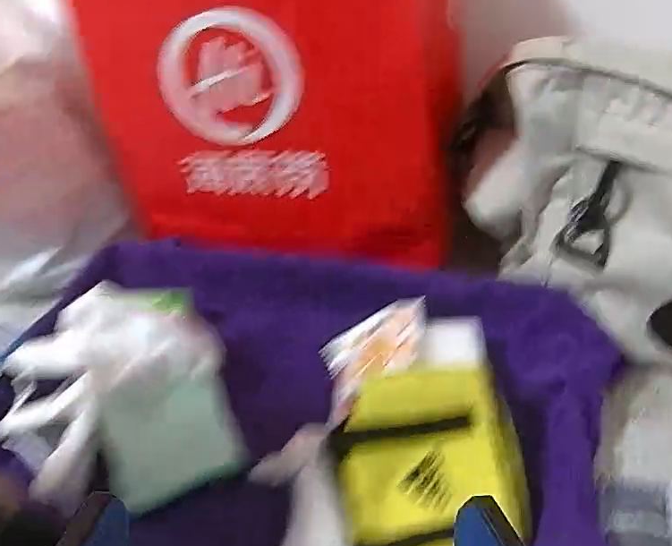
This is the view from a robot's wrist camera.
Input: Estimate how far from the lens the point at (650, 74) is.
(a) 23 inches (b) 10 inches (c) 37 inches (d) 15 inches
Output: b
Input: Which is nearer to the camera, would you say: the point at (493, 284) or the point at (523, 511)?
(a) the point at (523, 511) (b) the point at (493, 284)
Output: a
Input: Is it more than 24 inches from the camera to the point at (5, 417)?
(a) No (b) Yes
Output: a
